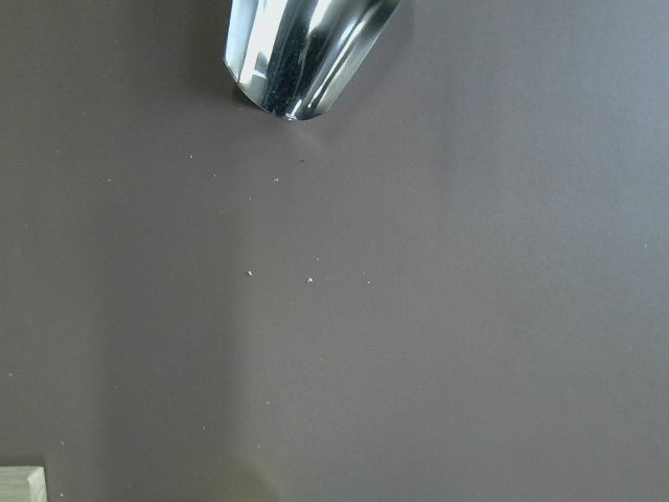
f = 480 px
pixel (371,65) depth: 30.4 centimeters
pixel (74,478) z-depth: 32.5 centimeters
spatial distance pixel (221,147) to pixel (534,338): 24.1 centimeters
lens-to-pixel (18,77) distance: 30.1 centimeters
